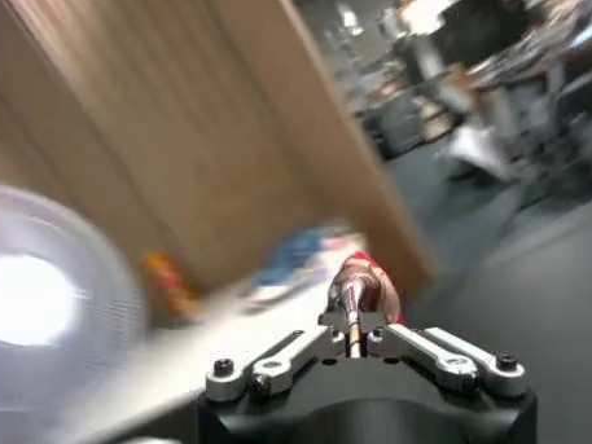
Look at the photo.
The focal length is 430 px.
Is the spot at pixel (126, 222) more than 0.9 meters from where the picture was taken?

yes

